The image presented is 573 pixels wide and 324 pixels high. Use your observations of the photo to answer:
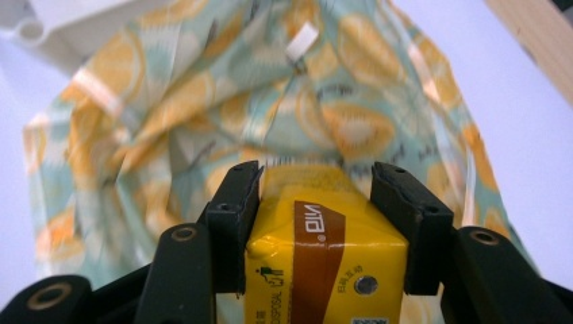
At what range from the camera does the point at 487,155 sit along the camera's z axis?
0.182 meters

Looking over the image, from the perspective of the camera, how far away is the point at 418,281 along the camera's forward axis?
0.239ft

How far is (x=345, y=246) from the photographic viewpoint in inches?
2.82

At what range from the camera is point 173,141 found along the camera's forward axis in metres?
0.182

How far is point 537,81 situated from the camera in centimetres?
23.9

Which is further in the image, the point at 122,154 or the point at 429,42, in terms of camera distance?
the point at 429,42

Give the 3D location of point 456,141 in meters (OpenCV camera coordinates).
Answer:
(0.103, -0.013, 0.178)

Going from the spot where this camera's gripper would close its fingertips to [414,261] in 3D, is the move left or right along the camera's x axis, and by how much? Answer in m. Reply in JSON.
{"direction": "right", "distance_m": 0.023}

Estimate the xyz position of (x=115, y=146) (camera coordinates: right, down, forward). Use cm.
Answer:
(-9.1, -0.8, 15.5)

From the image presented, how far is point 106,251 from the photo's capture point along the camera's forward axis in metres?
0.126

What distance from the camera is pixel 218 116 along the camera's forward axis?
0.182 m

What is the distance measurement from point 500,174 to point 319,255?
0.211 meters

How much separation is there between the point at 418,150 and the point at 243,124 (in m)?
0.109

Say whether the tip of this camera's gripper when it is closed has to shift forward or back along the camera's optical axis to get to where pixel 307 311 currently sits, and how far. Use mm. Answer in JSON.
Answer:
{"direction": "back", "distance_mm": 36}

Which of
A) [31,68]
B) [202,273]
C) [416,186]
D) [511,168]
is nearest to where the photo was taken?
[202,273]

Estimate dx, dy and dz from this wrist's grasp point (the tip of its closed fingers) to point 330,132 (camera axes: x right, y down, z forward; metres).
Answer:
(0.018, -0.024, 0.064)

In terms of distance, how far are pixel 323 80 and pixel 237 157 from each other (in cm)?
7.3

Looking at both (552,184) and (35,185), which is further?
(552,184)

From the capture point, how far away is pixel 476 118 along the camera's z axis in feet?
0.743

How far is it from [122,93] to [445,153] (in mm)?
181

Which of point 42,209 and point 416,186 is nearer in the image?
point 416,186

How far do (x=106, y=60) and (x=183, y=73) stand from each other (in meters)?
0.034

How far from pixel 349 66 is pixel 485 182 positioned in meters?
0.108

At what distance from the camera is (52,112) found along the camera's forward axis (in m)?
0.170

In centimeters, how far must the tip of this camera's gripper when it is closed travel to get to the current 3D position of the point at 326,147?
7.1

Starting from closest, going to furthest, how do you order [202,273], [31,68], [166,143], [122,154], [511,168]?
1. [202,273]
2. [122,154]
3. [166,143]
4. [31,68]
5. [511,168]

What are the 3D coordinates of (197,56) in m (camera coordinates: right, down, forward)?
(-0.045, -0.054, 0.149)
